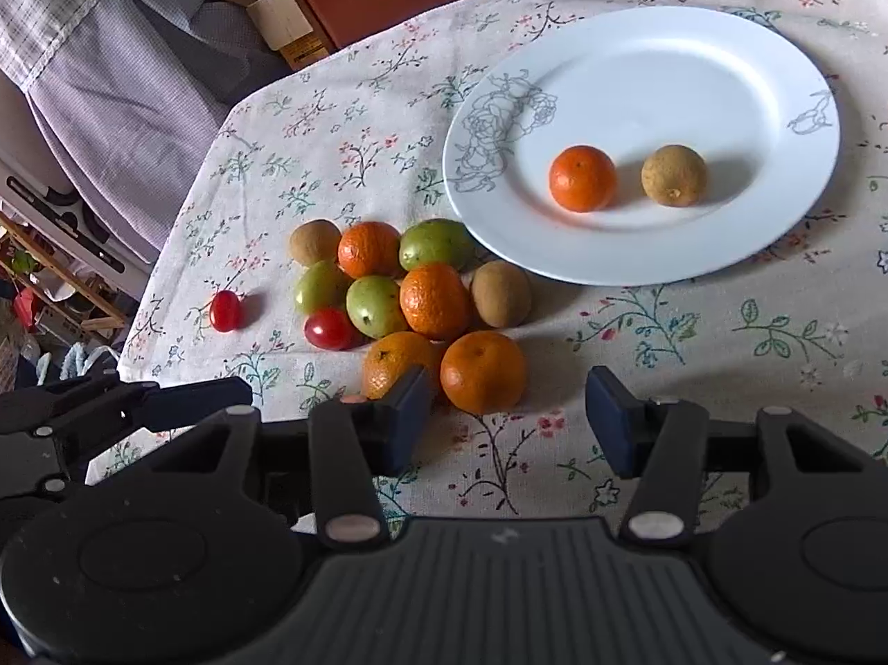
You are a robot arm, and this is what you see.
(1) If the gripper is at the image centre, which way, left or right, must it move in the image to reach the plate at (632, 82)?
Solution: Right
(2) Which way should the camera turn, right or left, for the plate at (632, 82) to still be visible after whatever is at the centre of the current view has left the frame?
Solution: Right
